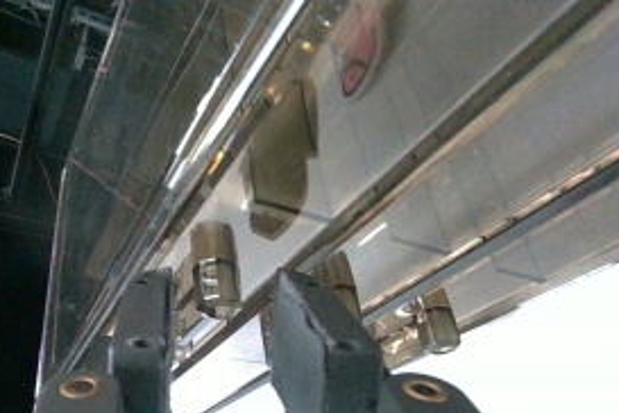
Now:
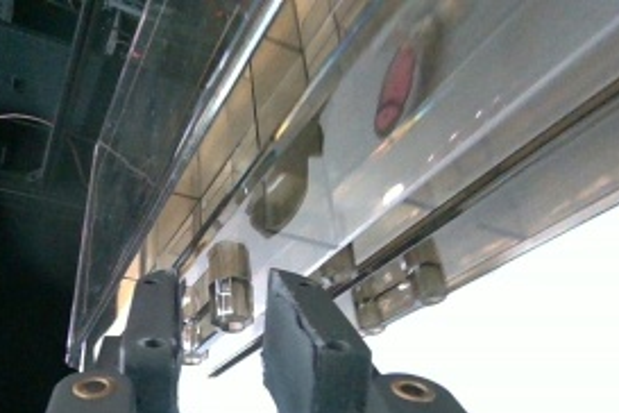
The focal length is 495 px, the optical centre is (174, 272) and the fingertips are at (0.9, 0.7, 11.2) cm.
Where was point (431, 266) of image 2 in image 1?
[441, 310]
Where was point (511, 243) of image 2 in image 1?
[528, 286]
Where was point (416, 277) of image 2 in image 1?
[424, 323]
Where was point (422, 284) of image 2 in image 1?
[432, 329]
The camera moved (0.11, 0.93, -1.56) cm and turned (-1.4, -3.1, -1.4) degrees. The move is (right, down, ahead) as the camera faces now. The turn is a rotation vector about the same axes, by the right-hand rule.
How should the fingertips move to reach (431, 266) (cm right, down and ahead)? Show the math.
Same point in image 1: (441, 310)
Lens distortion: small
Without the rotation = (441, 310) rotated by (1.4, 3.1, 1.4) degrees = (475, 306)
Shift in x = 475 - 431 = 44 px
Pixels from centre = 475 - 174 = 301 px
Depth = (focal length × move right - pixels from centre × move ahead) / shift = (495 × 0.11 - 301 × (-1.56)) / 44 = (54.45 - (-469.56)) / 44 = 524.01 / 44 = 11.9 cm
Right of the camera = (x - centre x) × depth / focal length = (431 - 174) × 11.9 / 495 = 6.2 cm
Down from the camera = (y - centre y) × depth / focal length = (266 - 272) × 11.9 / 495 = -0.1 cm
From the fingertips = (right, down, depth) - fingertips = (6.2, -0.1, 11.9) - (0.9, 0.7, 11.2) = (5.3, -0.8, 0.7) cm
Between the fingers? no
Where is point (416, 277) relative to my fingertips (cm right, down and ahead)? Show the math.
Same point in image 1: (424, 323)
Lens distortion: small
Without the rotation = (424, 323) rotated by (1.4, 3.1, 1.4) degrees = (457, 319)
Shift in y = 319 - 277 = 42 px
Pixels from centre = 319 - 272 = 47 px
Depth = (focal length × move down - pixels from centre × move ahead) / shift = (495 × 0.93 - 47 × (-1.56)) / 42 = (460.35 - (-73.32)) / 42 = 533.67 / 42 = 12.7 cm
Right of the camera = (x - centre x) × depth / focal length = (416 - 174) × 12.7 / 495 = 6.2 cm
Down from the camera = (y - centre y) × depth / focal length = (277 - 272) × 12.7 / 495 = 0.1 cm
From the fingertips = (right, down, depth) - fingertips = (6.2, 0.1, 12.7) - (0.9, 0.7, 11.2) = (5.3, -0.6, 1.5) cm
Between the fingers? no
